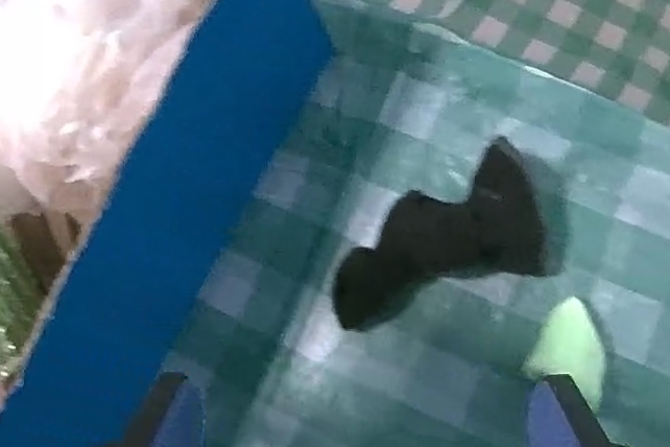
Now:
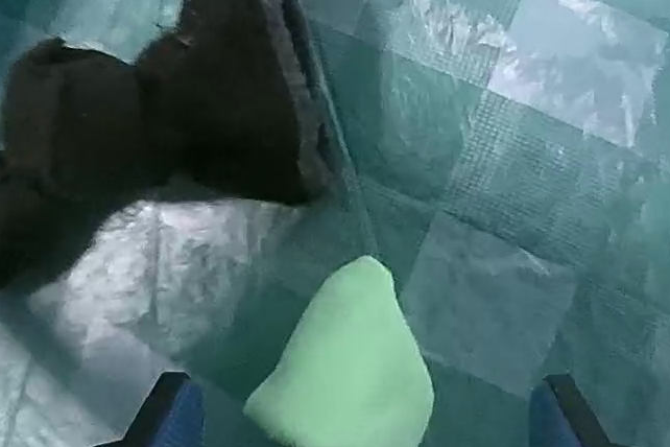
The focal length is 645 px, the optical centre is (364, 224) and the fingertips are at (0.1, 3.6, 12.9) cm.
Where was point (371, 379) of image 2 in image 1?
[579, 353]
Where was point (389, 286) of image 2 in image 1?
[584, 311]
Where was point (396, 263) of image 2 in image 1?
[585, 301]
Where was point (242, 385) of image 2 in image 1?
[512, 365]
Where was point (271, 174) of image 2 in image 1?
[527, 261]
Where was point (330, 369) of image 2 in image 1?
[570, 345]
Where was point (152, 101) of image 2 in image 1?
[480, 225]
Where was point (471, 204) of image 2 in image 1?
[612, 275]
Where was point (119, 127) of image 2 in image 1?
[468, 238]
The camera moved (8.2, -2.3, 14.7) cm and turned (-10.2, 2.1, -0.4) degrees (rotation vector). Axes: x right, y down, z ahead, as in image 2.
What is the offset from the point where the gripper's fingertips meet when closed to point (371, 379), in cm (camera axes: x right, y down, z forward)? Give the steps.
In image 1: (579, 353)
Lens distortion: too large to triangulate
Depth by eye ≈ 11.9 cm
Right of the camera = (x - centre x) · depth / focal length = (371 - 364) · 11.9 / 645 = 0.1 cm
Down from the camera = (y - centre y) · depth / focal length = (379 - 224) · 11.9 / 645 = 2.9 cm
Offset = (right, down, depth) - fingertips = (0.1, 2.9, 11.9) - (0.1, 3.6, 12.9) = (0.0, -0.7, -1.0) cm
Is that point where the fingertips would close? yes
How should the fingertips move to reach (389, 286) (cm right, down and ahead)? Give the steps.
In image 1: (584, 311)
Lens distortion: too large to triangulate
Depth by eye ≈ 13.2 cm
Right of the camera = (x - centre x) · depth / focal length = (389 - 364) · 13.2 / 645 = 0.5 cm
Down from the camera = (y - centre y) · depth / focal length = (286 - 224) · 13.2 / 645 = 1.3 cm
Offset = (right, down, depth) - fingertips = (0.5, 1.3, 13.2) - (0.1, 3.6, 12.9) = (0.4, -2.3, 0.3) cm
Is that point where the fingertips would close? no
